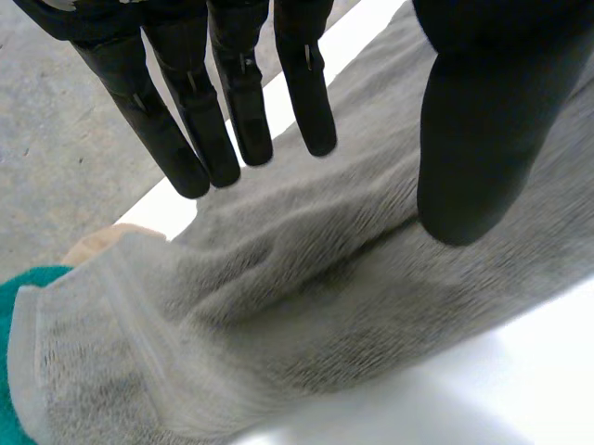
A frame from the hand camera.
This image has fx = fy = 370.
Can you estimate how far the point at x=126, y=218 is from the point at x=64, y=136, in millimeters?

I'd say 145 mm.

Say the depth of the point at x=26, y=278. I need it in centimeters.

It's about 34 cm away.

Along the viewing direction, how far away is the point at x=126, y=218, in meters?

Roughly 0.56 m from the viewpoint.

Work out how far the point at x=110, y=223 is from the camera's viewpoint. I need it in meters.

Roughly 0.59 m.

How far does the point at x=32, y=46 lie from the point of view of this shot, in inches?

About 19 in.

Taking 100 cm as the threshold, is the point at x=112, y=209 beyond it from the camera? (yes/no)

No

